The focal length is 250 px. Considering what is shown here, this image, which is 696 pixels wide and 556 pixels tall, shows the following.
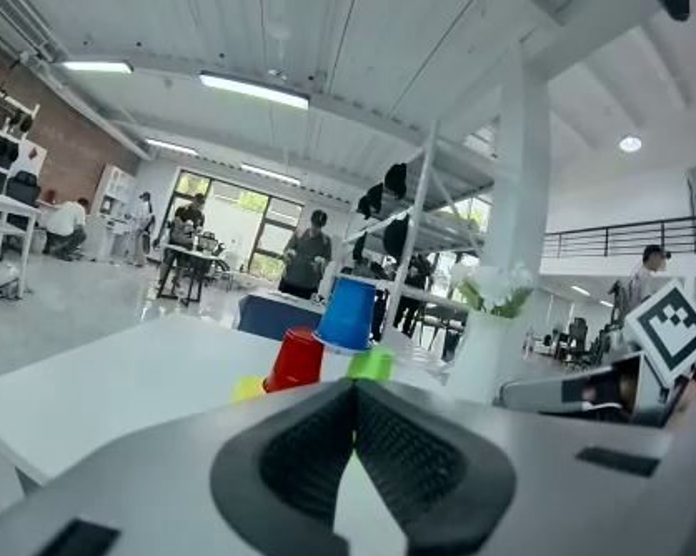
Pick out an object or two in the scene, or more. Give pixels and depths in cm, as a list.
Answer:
- blue cup (348, 315): 27.6 cm

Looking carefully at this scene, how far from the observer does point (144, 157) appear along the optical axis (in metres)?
4.118

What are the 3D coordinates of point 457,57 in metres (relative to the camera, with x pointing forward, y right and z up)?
(1.484, 0.887, 1.761)

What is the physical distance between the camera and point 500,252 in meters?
1.179

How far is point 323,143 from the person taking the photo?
3584 mm

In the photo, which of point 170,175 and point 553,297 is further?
point 553,297

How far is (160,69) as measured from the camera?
194.4 centimetres

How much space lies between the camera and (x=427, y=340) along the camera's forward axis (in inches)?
151.32

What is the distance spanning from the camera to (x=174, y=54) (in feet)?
6.194

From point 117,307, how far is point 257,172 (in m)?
3.323

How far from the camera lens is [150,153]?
412.6cm

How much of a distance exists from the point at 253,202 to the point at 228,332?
14.808 ft

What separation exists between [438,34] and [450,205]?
4.655 feet

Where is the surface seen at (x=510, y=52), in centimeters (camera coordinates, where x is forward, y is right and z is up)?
(120.8, 119.2, 161.4)

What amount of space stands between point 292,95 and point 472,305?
2520mm

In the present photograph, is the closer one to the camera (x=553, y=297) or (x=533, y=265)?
(x=533, y=265)

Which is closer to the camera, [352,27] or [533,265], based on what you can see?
[533,265]

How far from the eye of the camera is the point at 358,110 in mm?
2489
